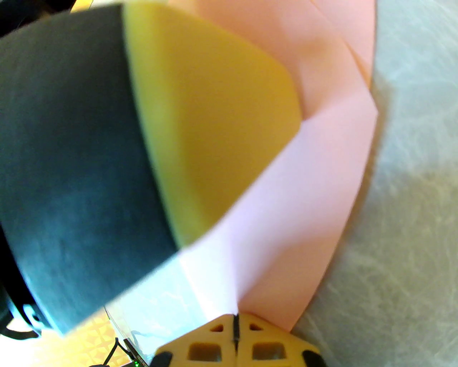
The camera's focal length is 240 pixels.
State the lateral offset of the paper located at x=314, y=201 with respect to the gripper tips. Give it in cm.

right by 1.8 cm

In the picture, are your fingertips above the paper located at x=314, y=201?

no

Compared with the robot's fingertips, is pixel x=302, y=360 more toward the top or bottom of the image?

bottom

